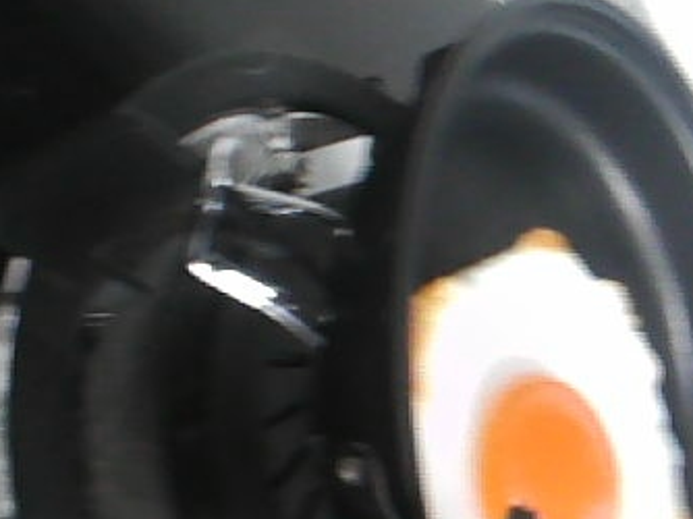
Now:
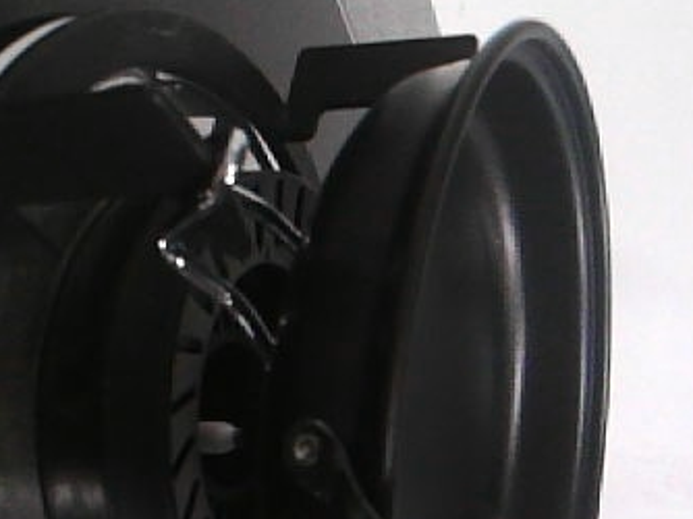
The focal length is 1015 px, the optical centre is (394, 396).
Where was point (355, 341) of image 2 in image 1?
[376, 330]
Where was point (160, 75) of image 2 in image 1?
[260, 111]
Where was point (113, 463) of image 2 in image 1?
[224, 482]
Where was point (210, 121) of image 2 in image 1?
[324, 144]
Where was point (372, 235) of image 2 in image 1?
[394, 221]
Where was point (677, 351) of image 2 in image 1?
out of view
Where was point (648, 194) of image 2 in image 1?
out of view
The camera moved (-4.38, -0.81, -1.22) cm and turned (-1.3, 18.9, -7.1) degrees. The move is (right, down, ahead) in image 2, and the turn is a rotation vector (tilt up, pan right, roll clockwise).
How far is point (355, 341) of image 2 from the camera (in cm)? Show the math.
Same point in image 1: (376, 330)
Lens distortion: small
Corrected for the turn = (376, 330) rotated by (1.3, -18.9, 7.1) degrees = (37, 278)
Disparity in x = 37 - 355 = -318 px
Pixels from centre = 37 - 394 = -357 px
Depth = (focal length * move right - pixels from centre * move ahead) / disparity = (1015 * (-4.38) - (-357) * (-1.22)) / (-318) = (-4445.7 - 435.54) / (-318) = -4881.24 / (-318) = 15.3 cm
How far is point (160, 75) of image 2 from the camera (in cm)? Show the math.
Same point in image 1: (260, 111)
Lens distortion: small
Corrected for the turn = (260, 111) rotated by (1.3, -18.9, 7.1) degrees = (-68, 17)
Disparity in x = -68 - 160 = -228 px
Pixels from centre = -68 - 394 = -462 px
Depth = (focal length * move right - pixels from centre * move ahead) / disparity = (1015 * (-4.38) - (-462) * (-1.22)) / (-228) = (-4445.7 - 563.64) / (-228) = -5009.34 / (-228) = 22.0 cm
